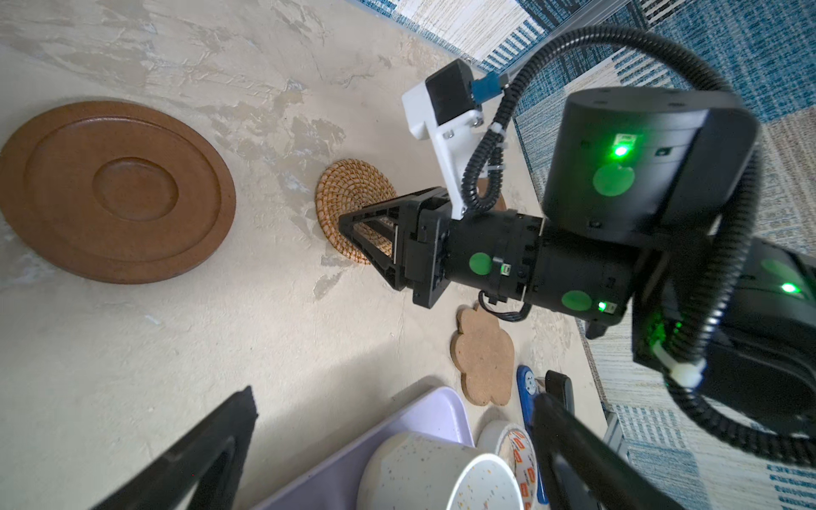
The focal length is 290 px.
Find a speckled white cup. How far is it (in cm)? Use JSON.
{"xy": [423, 471], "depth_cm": 18.4}
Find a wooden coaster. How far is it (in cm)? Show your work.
Pixel: (117, 190)
Opposite edges: (117, 101), (117, 282)
Span in pixels = 282 - 101 = 181 px
Real span ≈ 10.9 cm
Distance from the camera = focal length * real span / span in pixels = 290 * 10.9 / 181 = 17.5 cm
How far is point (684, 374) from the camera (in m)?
0.124
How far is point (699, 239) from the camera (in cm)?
12.6
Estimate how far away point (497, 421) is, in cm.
34.1
